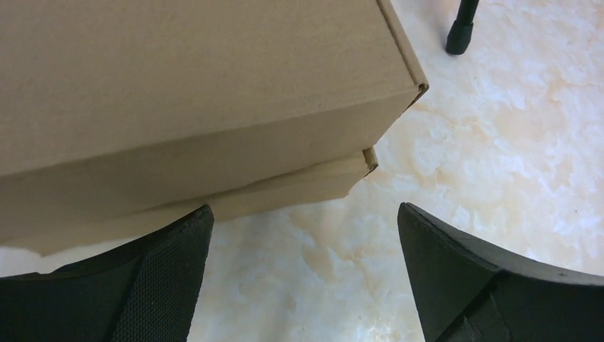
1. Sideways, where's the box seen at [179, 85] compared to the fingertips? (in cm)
Left 4.2 centimetres.
